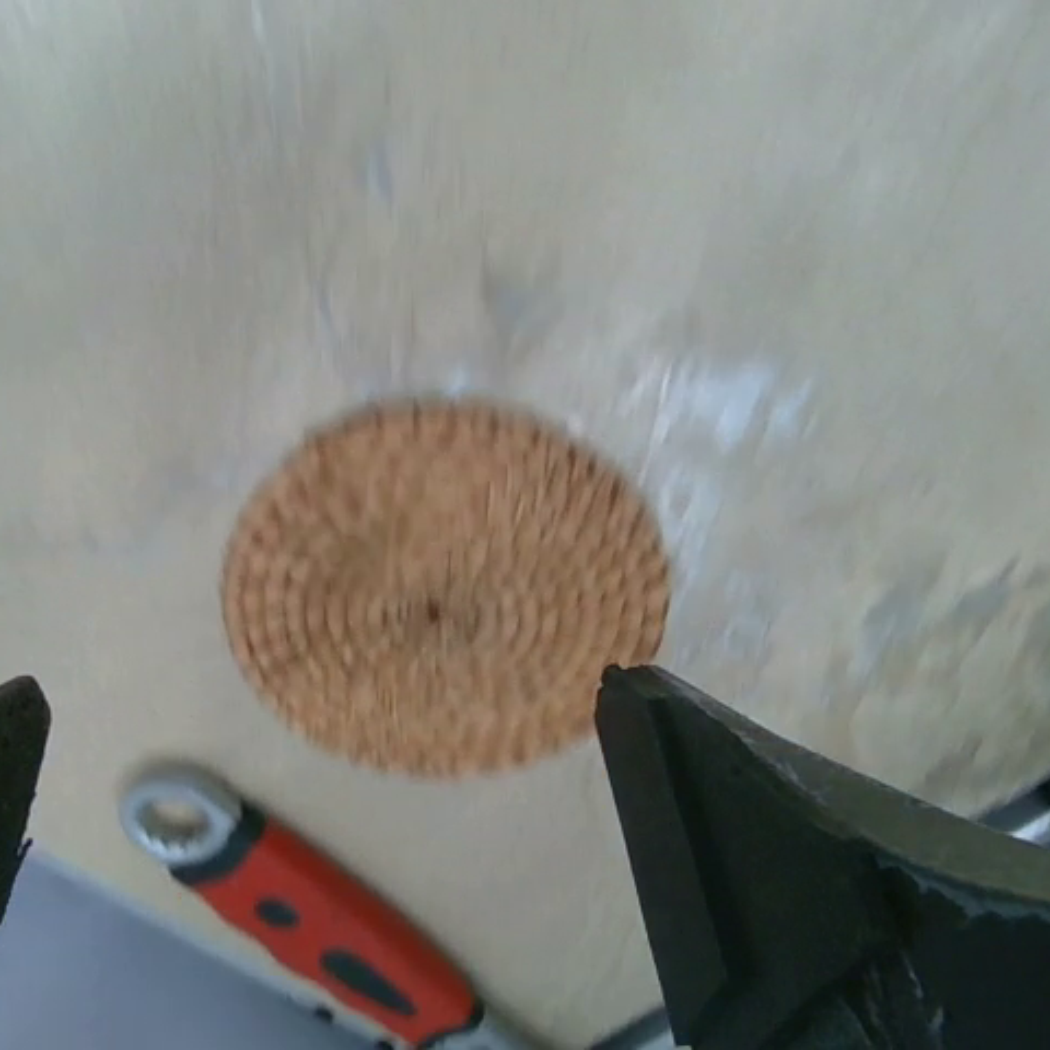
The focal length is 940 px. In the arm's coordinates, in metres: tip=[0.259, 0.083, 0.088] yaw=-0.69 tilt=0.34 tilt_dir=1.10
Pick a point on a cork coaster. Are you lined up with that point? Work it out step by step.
Cork coaster: at (447, 574)
Going straight down, the gripper lands at: (378, 485)
Error right in the picture ≈ 0.017 m
Error up in the picture ≈ -0.024 m
Picture right, in the arm's axes = (cos(yaw), sin(yaw)) = (cos(-0.69), sin(-0.69)) = (0.771, -0.637)
Picture up, in the arm's axes = (-sin(yaw), cos(yaw)) = (0.637, 0.771)
Move = error right · picture right + error up · picture up = 0.017 · (0.771, -0.637) + (-0.024) · (0.637, 0.771) = (-0.002, -0.029) m
Goal = tip + move = (0.259, 0.083) + (-0.002, -0.029) = (0.257, 0.054) m
Distance to move = √((-0.002)² + (-0.029)²) = 0.029 m
Lined up (within 0.02 m)? 0.029 ≥ 0.02, so no
